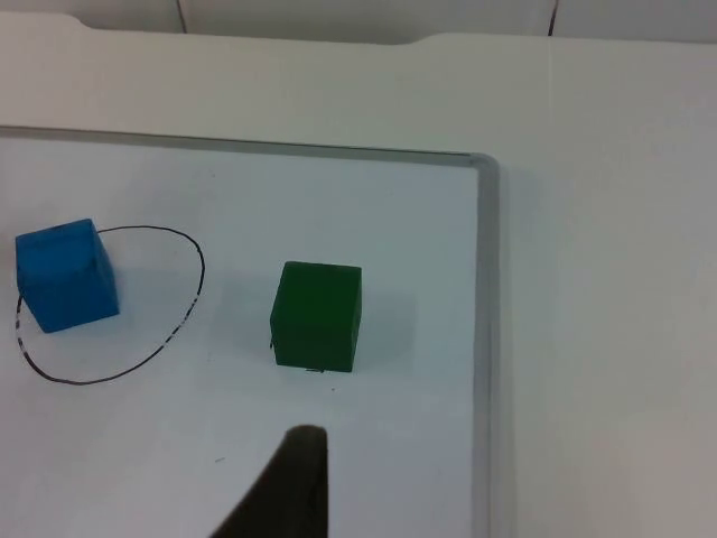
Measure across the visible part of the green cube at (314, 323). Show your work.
True size: about 6.8 cm
Edge pixels: (311, 370), (320, 263)
Apparent size = sqrt((320 - 311)^2 + (370 - 263)^2) = 107 px
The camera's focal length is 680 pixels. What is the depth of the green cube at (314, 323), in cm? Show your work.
Depth = focal length * true size / apparent size = 680 * 6.8 / 107 = 43.2 cm
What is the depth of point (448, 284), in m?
0.476
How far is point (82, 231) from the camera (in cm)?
44.7
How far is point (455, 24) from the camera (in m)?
0.715
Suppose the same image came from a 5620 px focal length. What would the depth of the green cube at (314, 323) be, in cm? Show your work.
Depth = focal length * true size / apparent size = 5620 * 6.8 / 107 = 357.2 cm
